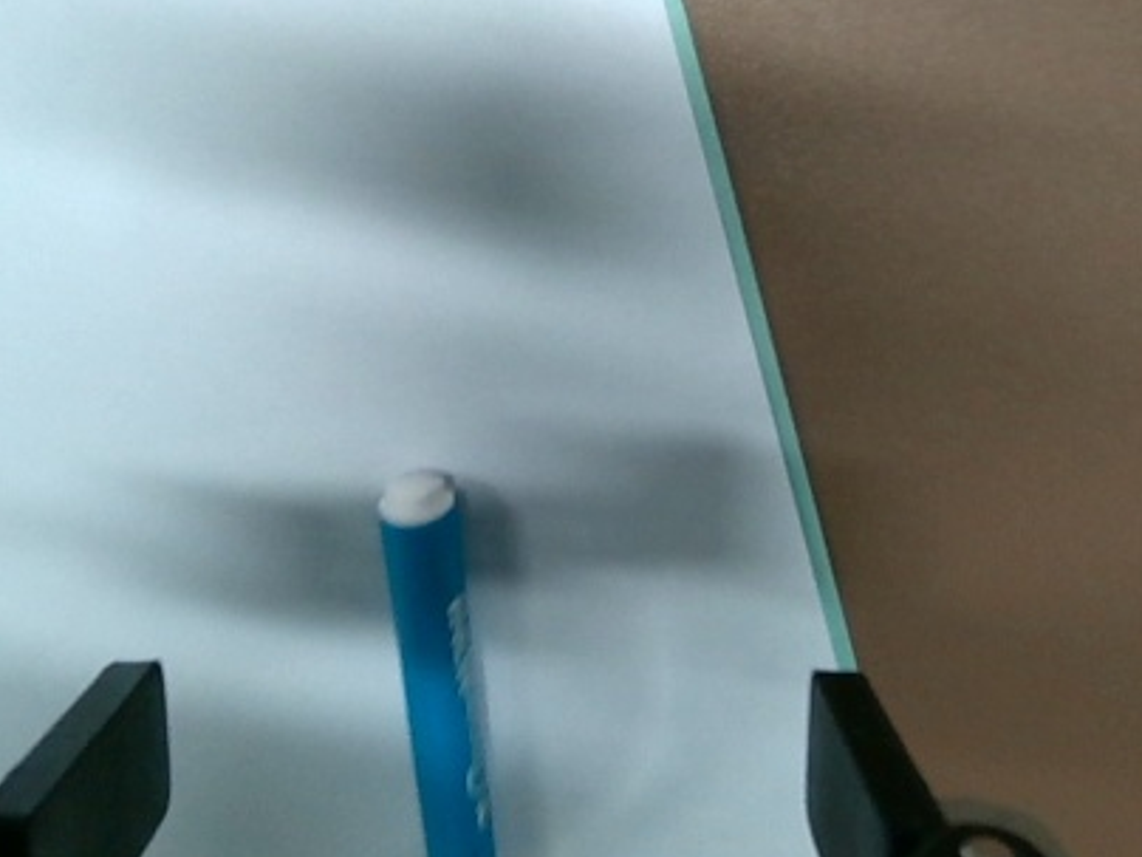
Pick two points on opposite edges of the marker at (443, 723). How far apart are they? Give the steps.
Real size ~ 1.7 cm
Edge pixels: (408, 728), (486, 719)
Apparent size = sqrt((486 - 408)**2 + (728 - 719)**2) = 79 px
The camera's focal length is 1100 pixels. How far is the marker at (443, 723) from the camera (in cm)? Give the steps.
Depth = focal length * real size / apparent size = 1100 * 1.7 / 79 = 23.7 cm
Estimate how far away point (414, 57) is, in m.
0.204
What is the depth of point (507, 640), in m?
0.235
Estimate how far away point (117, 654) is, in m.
0.235
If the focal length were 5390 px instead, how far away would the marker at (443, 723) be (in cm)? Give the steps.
Depth = focal length * real size / apparent size = 5390 * 1.7 / 79 = 116.0 cm
